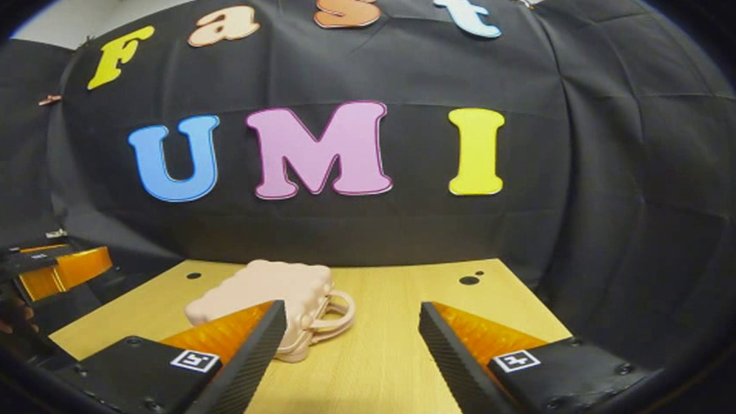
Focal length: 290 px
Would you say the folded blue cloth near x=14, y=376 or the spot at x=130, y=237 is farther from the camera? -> no folded blue cloth in this image
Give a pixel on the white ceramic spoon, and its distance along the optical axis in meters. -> not in view
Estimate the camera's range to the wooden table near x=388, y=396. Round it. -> 0.34 metres
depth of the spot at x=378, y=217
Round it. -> 0.76 metres
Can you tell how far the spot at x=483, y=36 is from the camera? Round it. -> 0.64 metres
